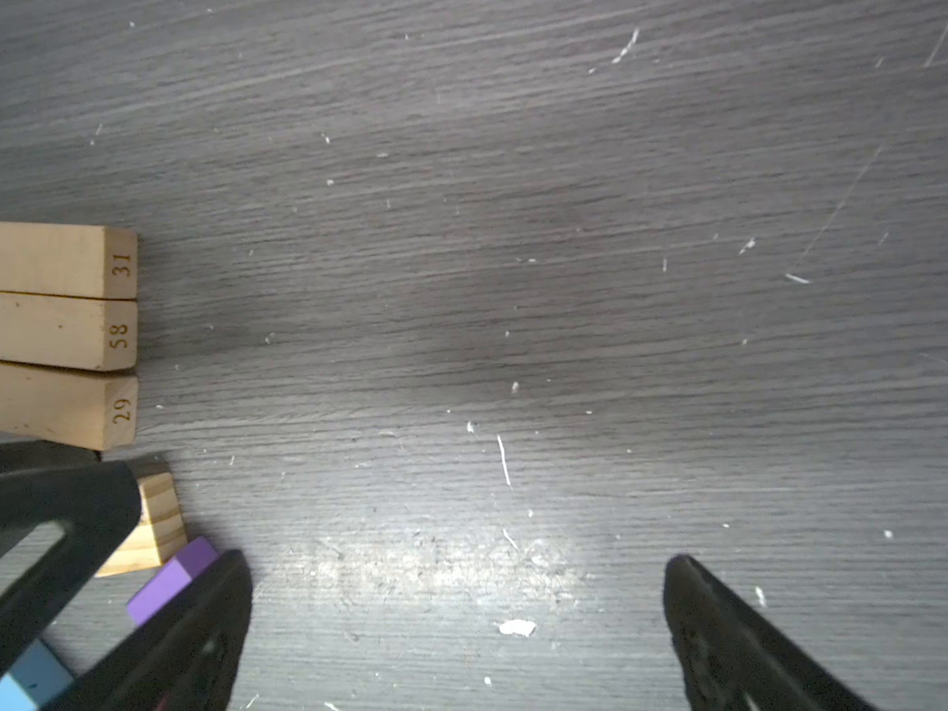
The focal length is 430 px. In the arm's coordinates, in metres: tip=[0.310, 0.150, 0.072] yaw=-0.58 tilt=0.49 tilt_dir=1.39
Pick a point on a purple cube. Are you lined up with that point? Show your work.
Purple cube: at (195, 554)
Where the gripper would land: (489, 475)
Gap right in the picture ~ -0.111 m
Gap up in the picture ~ -0.032 m
Picture right, in the arm's axes = (cos(yaw), sin(yaw)) = (cos(-0.58), sin(-0.58)) = (0.836, -0.548)
Picture up, in the arm's axes = (-sin(yaw), cos(yaw)) = (0.548, 0.836)
Move = gap right * picture right + gap up * picture up = -0.111 * (0.836, -0.548) + (-0.032) * (0.548, 0.836) = (-0.110, 0.034) m
New position = tip + move = (0.310, 0.150) + (-0.110, 0.034) = (0.200, 0.184) m
Distance to move = sqrt((-0.110)**2 + 0.034**2) = 0.115 m
Lined up (within 0.02 m)? 0.115 >= 0.02, so no
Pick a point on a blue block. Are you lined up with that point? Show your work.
Blue block: at (37, 680)
Where the gripper would land: (489, 475)
Gap right in the picture ~ -0.182 m
Gap up in the picture ~ -0.085 m
Picture right, in the arm's axes = (cos(yaw), sin(yaw)) = (cos(-0.58), sin(-0.58)) = (0.836, -0.548)
Picture up, in the arm's axes = (-sin(yaw), cos(yaw)) = (0.548, 0.836)
Move = gap right * picture right + gap up * picture up = -0.182 * (0.836, -0.548) + (-0.085) * (0.548, 0.836) = (-0.199, 0.029) m
New position = tip + move = (0.310, 0.150) + (-0.199, 0.029) = (0.111, 0.179) m
Distance to move = sqrt((-0.199)**2 + 0.029**2) = 0.201 m
Lined up (within 0.02 m)? 0.201 >= 0.02, so no
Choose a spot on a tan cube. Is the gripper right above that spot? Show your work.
Tan cube: at (71, 407)
Where the gripper would land: (489, 475)
Gap right in the picture ~ -0.155 m
Gap up in the picture ~ 0.021 m
Picture right, in the arm's axes = (cos(yaw), sin(yaw)) = (cos(-0.58), sin(-0.58)) = (0.836, -0.548)
Picture up, in the arm's axes = (-sin(yaw), cos(yaw)) = (0.548, 0.836)
Move = gap right * picture right + gap up * picture up = -0.155 * (0.836, -0.548) + 0.021 * (0.548, 0.836) = (-0.118, 0.102) m
New position = tip + move = (0.310, 0.150) + (-0.118, 0.102) = (0.192, 0.252) m
Distance to move = sqrt((-0.118)**2 + 0.102**2) = 0.156 m
Lined up (within 0.02 m)? 0.156 >= 0.02, so no
